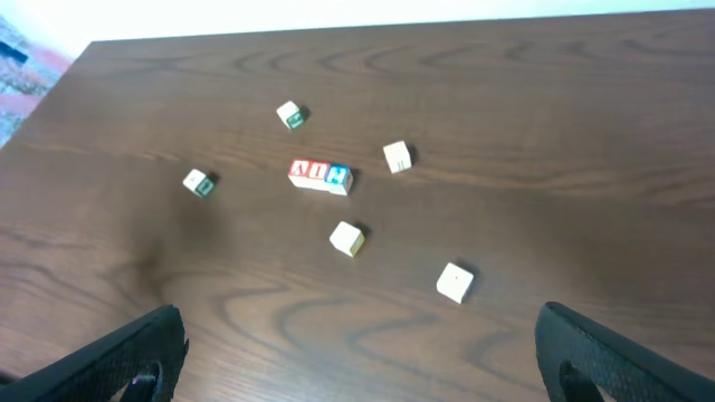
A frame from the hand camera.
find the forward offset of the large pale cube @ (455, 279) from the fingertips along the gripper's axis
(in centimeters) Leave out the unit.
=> 26.2
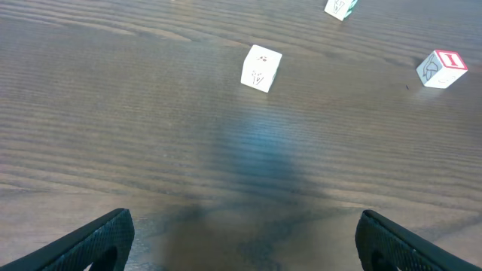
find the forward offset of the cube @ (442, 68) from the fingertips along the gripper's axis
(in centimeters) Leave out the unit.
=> 20.3
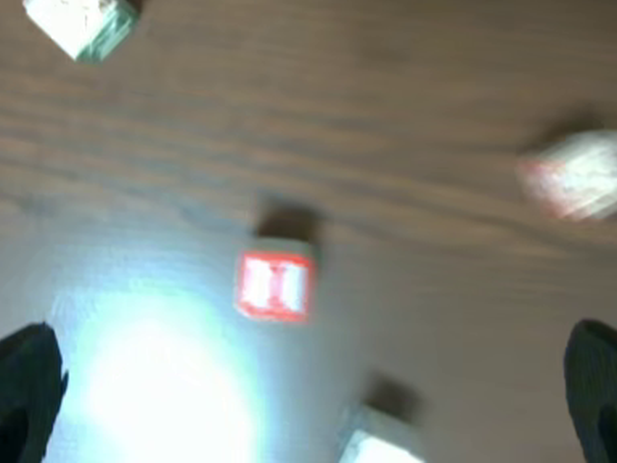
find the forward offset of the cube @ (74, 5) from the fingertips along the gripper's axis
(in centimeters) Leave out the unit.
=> 16.5
